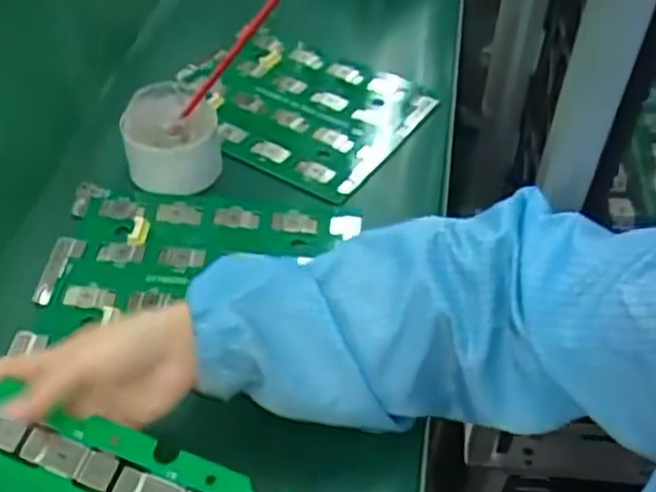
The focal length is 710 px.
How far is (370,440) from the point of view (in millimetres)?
463

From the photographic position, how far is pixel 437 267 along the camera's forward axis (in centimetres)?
40.9

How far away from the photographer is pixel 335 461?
0.467 metres

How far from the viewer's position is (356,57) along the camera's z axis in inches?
59.00

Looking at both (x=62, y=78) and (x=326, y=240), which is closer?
(x=326, y=240)

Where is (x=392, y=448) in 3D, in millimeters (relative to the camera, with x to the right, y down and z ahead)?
(43, 134, 464)

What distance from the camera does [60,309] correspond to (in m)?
0.544

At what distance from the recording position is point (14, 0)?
4.473ft

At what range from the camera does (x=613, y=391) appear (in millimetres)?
348

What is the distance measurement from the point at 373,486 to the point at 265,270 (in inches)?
6.71

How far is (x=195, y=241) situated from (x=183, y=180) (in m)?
0.069

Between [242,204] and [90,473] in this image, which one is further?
[242,204]

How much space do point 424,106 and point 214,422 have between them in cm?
43.8

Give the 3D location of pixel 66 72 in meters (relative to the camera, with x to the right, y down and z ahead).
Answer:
(-0.548, -0.359, 1.512)

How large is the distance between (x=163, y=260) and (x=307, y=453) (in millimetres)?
218

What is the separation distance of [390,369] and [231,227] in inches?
9.71

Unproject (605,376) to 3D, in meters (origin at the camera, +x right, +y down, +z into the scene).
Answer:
(0.133, 0.063, 0.346)

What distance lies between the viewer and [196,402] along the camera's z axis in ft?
1.473

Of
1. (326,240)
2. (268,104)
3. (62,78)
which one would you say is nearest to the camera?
(326,240)

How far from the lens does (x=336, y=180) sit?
2.216 ft

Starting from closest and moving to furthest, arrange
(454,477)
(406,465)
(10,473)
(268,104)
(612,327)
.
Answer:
1. (612,327)
2. (10,473)
3. (406,465)
4. (268,104)
5. (454,477)

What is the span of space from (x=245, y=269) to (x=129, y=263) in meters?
0.188

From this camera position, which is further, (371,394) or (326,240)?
(326,240)
